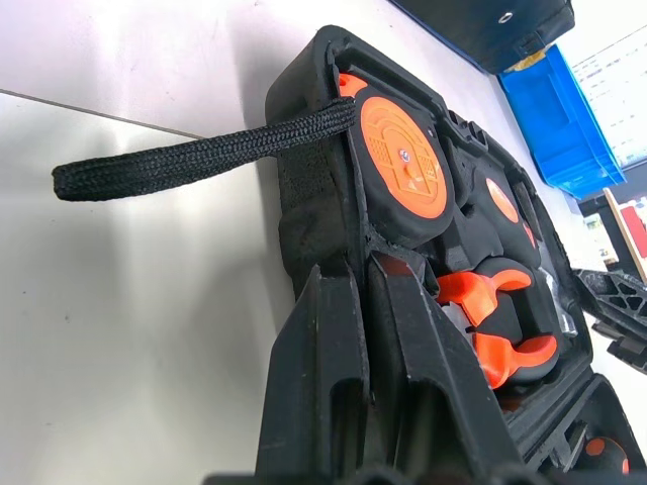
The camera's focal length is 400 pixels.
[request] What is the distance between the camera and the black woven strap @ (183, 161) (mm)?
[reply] 77 mm
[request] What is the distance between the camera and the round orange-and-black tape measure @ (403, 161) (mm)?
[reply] 130 mm
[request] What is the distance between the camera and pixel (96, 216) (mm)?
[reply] 86 mm
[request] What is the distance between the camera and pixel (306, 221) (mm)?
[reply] 109 mm
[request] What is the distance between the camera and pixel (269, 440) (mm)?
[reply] 57 mm
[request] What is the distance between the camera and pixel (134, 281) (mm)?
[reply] 88 mm
